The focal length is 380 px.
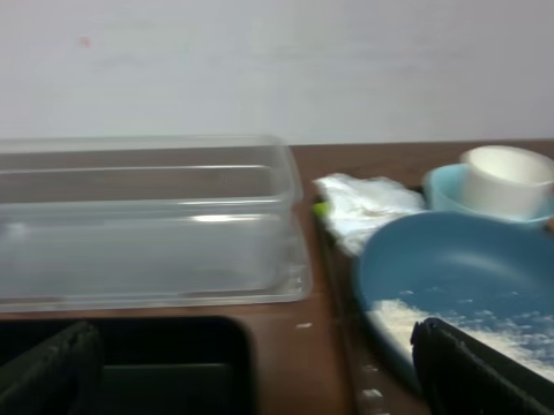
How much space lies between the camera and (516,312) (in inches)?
12.38

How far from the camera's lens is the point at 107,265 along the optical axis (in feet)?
0.962

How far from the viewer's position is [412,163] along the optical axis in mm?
570

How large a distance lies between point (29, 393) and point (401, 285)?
1.023 ft

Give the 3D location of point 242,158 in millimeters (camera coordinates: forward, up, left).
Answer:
(379, 50, 35)

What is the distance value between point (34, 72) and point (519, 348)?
65.3cm

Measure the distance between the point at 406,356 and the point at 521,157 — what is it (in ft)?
0.830

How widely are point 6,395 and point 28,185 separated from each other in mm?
388

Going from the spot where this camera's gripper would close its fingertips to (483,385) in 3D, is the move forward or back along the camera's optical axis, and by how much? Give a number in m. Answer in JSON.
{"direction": "back", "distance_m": 0.024}

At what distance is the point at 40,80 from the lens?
1.720 ft

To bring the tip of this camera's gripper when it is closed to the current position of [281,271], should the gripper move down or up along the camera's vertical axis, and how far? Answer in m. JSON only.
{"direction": "down", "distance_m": 0.022}

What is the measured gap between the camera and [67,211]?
0.257 m

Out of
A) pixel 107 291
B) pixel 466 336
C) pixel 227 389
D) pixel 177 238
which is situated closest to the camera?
pixel 466 336

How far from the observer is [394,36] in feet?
1.809

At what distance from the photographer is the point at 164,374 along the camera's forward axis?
25.8cm

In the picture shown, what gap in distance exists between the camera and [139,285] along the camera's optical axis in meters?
0.308

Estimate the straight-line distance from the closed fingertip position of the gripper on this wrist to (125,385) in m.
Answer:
0.202

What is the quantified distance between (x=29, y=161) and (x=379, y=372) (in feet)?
1.240

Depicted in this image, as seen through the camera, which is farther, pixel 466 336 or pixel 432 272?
pixel 432 272

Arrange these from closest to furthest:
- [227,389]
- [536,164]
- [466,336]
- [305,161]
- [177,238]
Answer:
[466,336], [227,389], [177,238], [536,164], [305,161]

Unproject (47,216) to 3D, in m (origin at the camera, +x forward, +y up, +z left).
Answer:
(0.258, -0.006, 0.164)

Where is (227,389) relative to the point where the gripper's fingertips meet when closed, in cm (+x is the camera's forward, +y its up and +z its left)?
(15.6, -8.9, 2.7)

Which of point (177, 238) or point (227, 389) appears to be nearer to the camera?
point (227, 389)

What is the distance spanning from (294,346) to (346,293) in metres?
0.072

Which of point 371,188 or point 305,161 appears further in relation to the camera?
point 305,161

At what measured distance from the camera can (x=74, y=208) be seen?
0.256 m

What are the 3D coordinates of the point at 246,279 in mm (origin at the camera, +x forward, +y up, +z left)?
(318, -61, 27)
